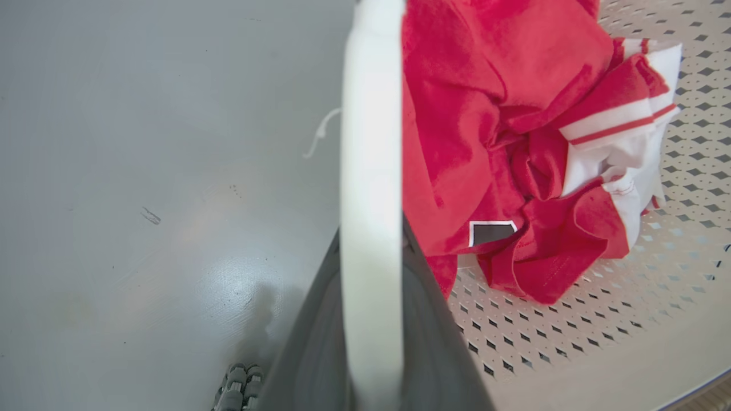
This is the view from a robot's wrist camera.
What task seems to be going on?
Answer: Handling a laundry basket
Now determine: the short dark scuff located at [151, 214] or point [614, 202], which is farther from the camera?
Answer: Probably the short dark scuff located at [151, 214].
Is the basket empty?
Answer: No
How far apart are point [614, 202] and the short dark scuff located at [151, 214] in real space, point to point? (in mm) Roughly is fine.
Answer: I'd say 430 millimetres.
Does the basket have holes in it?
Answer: Yes, its side is covered in small holes.
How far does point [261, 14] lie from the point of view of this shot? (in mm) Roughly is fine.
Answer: Its depth is about 308 millimetres.
